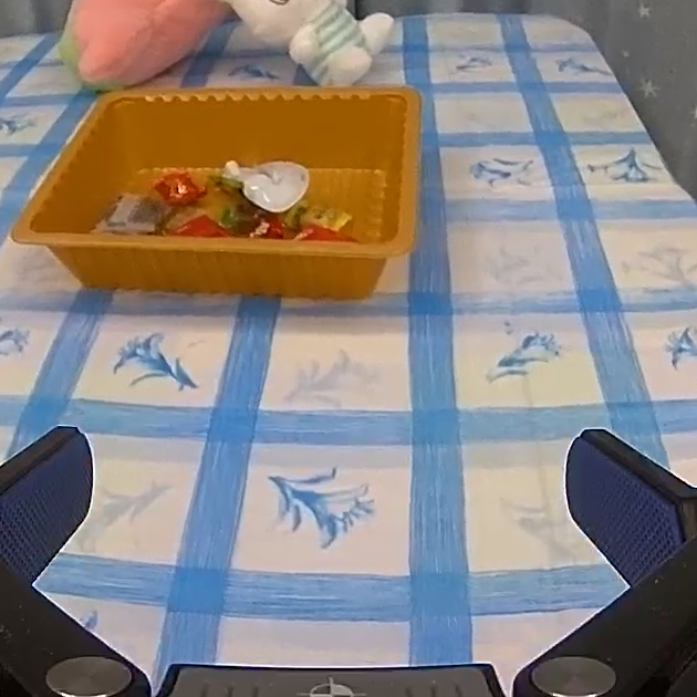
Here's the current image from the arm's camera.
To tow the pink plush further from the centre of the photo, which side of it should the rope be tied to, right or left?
left

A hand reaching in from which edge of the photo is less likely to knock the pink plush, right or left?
right

